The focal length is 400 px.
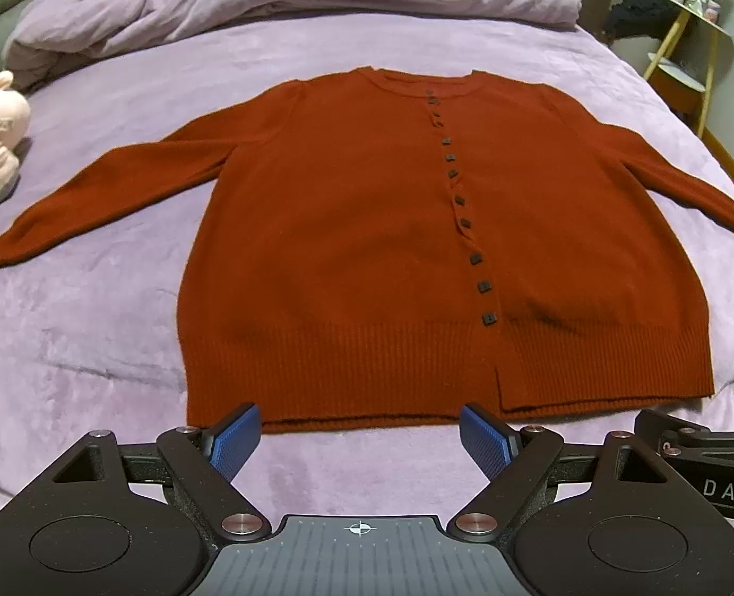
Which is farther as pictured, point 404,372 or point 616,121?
point 616,121

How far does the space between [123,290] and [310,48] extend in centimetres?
54.9

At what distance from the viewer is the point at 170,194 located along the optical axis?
0.375 meters

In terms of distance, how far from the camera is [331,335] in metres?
0.273

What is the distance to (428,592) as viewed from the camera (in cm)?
4.5

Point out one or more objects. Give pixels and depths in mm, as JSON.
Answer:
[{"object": "purple bed", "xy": [65, 345], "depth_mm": 275}]

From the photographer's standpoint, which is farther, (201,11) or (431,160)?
(201,11)

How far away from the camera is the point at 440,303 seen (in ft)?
0.937

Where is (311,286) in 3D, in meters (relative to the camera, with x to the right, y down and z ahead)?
(-0.041, -0.008, 0.294)

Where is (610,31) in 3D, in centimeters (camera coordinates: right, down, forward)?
(144.2, -157.4, 160.3)

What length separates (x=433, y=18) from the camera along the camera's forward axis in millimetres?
724

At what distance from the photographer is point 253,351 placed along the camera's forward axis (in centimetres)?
26.7

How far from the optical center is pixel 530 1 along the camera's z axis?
0.701 metres

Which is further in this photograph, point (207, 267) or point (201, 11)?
point (201, 11)

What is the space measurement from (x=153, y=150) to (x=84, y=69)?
69.6 cm

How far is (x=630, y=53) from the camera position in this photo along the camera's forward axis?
5.204 feet

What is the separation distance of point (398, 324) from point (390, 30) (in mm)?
678

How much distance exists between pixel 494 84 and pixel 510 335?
41.6cm
